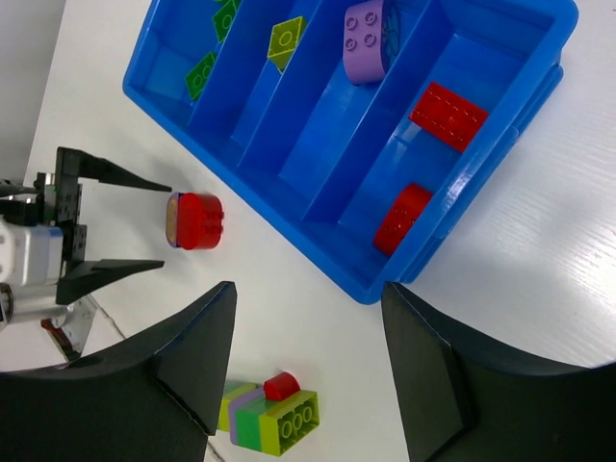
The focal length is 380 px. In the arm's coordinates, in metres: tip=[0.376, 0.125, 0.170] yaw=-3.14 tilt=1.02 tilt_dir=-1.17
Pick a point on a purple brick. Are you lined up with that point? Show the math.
Purple brick: pixel (257, 394)
Where the gripper would land if lowered vertically: (432, 271)
Gap right in the image ≈ -0.167 m
Gap up in the image ≈ -0.122 m
Image right, in the arm's axes = (cos(yaw), sin(yaw)) = (cos(-3.14), sin(-3.14)) = (-1.000, -0.002)
Image up, in the arm's axes = (-sin(yaw), cos(yaw)) = (0.002, -1.000)
Move = gap right · image right + gap up · image up = -0.167 · (-1.000, -0.002) + (-0.122) · (0.002, -1.000) = (0.167, 0.122) m
Target = tip + move = (0.376, 0.125) + (0.167, 0.122) = (0.543, 0.247) m
Distance to move = √(0.167² + 0.122²) = 0.207 m
Lined up (within 0.02 m)? 0.207 ≥ 0.02, so no
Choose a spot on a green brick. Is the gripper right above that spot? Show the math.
Green brick: pixel (287, 421)
Where the gripper would land if lowered vertically: (432, 271)
Gap right in the image ≈ -0.114 m
Gap up in the image ≈ -0.128 m
Image right, in the arm's axes = (cos(yaw), sin(yaw)) = (cos(-3.14), sin(-3.14)) = (-1.000, -0.002)
Image up, in the arm's axes = (-sin(yaw), cos(yaw)) = (0.002, -1.000)
Move = gap right · image right + gap up · image up = -0.114 · (-1.000, -0.002) + (-0.128) · (0.002, -1.000) = (0.114, 0.128) m
Target = tip + move = (0.376, 0.125) + (0.114, 0.128) = (0.490, 0.253) m
Distance to move = √(0.114² + 0.128²) = 0.171 m
Lined up (within 0.02 m)? 0.171 ≥ 0.02, so no
